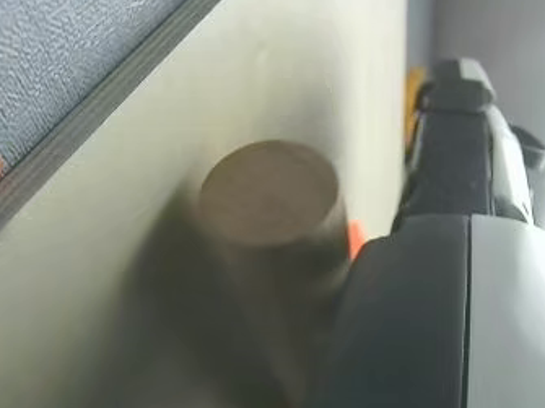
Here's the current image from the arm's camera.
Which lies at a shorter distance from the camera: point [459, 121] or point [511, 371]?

point [511, 371]

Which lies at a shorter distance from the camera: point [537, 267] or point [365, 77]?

point [537, 267]

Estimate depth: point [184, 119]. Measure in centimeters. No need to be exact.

approx. 10 cm

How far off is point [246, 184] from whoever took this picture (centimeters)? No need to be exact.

approx. 9 cm

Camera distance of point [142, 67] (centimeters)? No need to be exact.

approx. 9 cm

